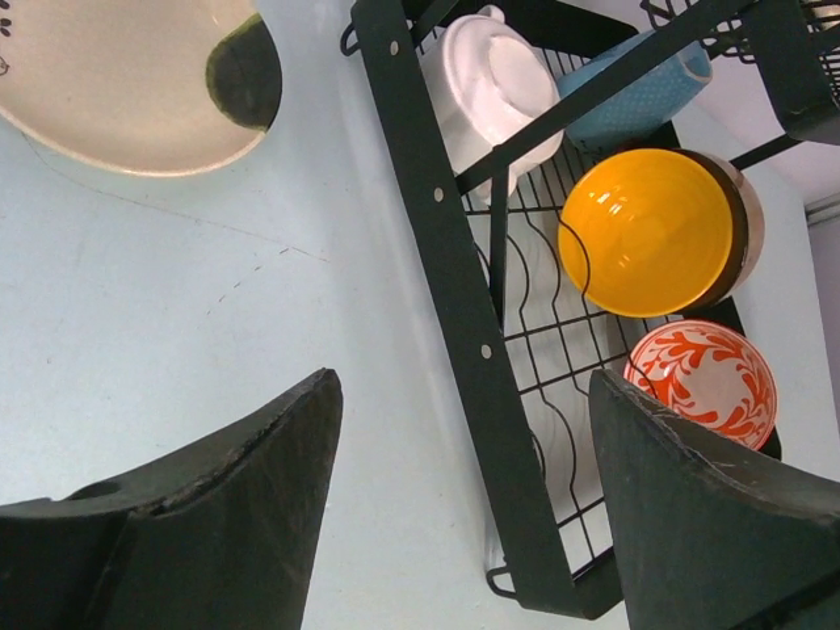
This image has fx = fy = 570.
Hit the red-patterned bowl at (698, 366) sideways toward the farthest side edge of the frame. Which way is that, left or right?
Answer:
left
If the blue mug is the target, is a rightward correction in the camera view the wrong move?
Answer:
no
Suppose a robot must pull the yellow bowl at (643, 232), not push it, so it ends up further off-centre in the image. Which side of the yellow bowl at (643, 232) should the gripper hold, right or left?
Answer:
right
